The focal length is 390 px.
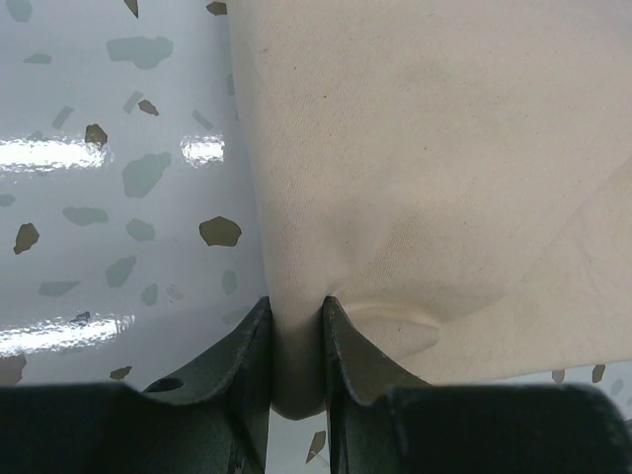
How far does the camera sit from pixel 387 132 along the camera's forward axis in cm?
16.6

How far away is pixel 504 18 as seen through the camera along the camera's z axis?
0.179 meters

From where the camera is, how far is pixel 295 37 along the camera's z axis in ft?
0.518

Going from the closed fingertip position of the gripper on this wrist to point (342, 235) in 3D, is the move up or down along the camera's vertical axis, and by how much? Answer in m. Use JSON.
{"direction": "up", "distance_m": 0.026}

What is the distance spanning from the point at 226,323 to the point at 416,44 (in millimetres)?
154

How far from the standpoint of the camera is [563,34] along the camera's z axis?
0.186m

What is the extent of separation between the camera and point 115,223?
0.164m

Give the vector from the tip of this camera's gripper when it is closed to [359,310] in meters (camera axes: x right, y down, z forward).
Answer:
(0.024, 0.005, 0.012)

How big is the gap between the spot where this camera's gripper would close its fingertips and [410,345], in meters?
0.052

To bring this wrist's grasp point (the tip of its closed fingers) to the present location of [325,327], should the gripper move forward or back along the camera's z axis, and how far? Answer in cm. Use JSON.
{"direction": "back", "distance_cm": 2.4}

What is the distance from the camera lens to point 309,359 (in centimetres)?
13.8

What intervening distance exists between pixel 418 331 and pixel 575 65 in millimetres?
153

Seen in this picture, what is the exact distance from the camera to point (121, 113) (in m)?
0.162

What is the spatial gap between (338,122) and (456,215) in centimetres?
6.5

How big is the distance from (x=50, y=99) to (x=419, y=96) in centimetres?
15.4

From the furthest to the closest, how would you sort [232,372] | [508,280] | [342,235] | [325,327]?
[508,280] > [342,235] > [325,327] > [232,372]

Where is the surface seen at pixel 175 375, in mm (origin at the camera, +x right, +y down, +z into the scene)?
(-30, 28, 79)

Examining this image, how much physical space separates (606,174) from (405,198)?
114 millimetres

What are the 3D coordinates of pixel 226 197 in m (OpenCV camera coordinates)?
(-0.045, -0.020, 0.179)

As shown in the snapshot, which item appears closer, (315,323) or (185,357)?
(315,323)

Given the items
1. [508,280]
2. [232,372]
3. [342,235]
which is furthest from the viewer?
[508,280]

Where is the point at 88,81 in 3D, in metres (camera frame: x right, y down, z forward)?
(-0.097, -0.066, 0.157)

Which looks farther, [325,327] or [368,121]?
[368,121]

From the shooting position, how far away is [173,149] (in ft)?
0.558

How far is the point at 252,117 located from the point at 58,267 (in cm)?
10.2

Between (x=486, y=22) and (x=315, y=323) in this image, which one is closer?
(x=315, y=323)

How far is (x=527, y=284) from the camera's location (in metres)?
0.181
